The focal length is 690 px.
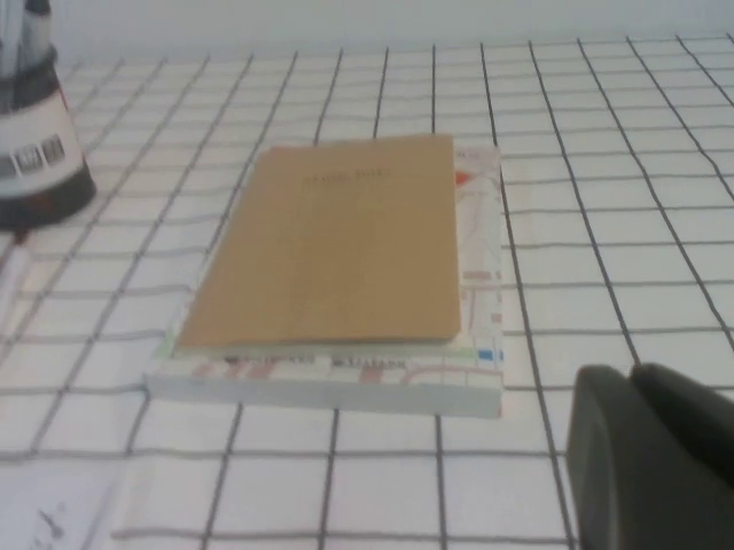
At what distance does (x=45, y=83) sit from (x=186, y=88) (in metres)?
0.244

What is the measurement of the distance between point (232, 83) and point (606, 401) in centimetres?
65.8

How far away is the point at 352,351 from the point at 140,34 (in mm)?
568

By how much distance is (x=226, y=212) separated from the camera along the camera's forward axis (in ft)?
1.611

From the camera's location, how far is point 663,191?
0.466m

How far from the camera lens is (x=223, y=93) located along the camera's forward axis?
678mm

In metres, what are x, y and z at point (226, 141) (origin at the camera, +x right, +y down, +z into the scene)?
(-0.111, -0.120, 0.589)

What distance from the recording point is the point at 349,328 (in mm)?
340

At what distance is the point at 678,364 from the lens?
0.336 m

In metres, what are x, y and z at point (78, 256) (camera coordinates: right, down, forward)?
(-0.186, -0.018, 0.465)

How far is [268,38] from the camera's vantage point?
75.0cm

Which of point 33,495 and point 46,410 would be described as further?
point 46,410

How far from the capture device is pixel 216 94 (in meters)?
0.677

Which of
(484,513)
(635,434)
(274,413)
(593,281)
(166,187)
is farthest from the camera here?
(166,187)

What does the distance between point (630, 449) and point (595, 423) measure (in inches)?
0.70

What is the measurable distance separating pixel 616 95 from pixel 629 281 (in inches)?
10.67

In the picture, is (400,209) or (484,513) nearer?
(484,513)

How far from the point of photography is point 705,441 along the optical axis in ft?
0.291

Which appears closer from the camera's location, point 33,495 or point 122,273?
point 33,495

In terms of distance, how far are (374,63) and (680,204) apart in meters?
0.366

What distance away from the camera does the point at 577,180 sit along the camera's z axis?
1.598 feet

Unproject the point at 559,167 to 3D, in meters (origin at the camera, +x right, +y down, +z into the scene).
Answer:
(0.146, -0.084, 0.505)

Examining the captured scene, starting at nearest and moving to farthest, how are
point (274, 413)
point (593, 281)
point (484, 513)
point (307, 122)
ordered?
point (484, 513) < point (274, 413) < point (593, 281) < point (307, 122)
